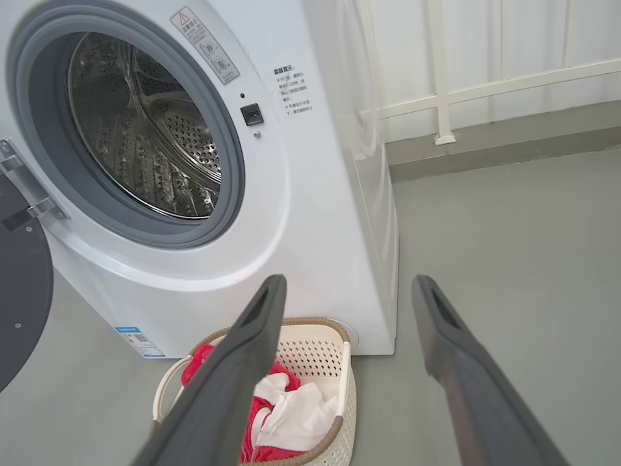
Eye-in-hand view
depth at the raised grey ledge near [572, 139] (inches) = 39.9
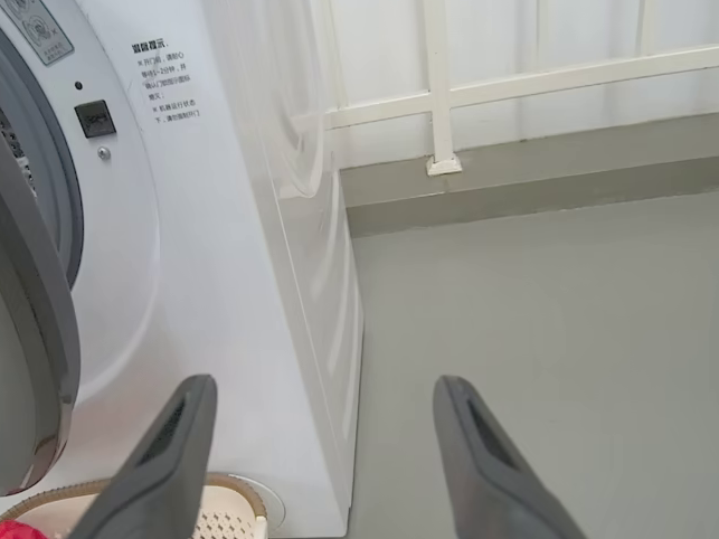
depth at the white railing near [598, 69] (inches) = 51.9
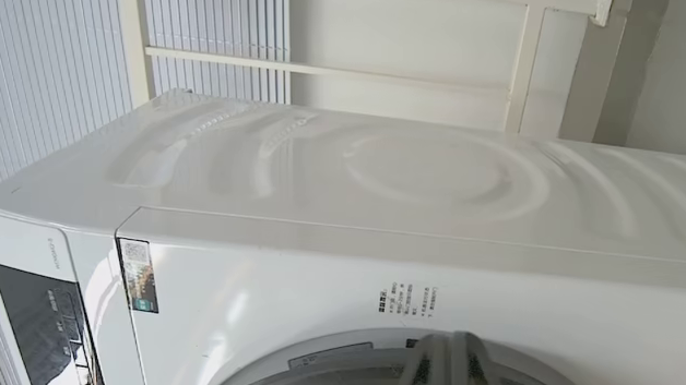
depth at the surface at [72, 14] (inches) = 56.1
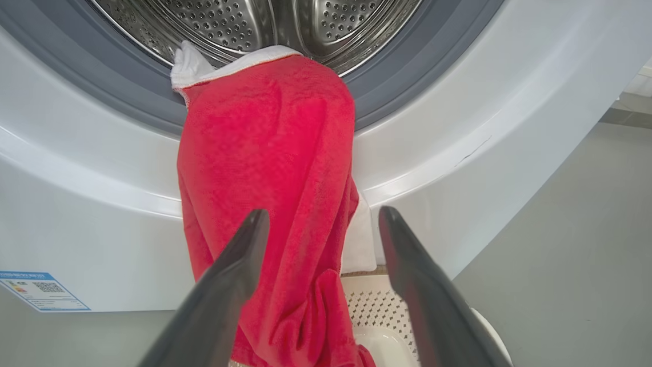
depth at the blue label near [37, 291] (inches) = 12.9
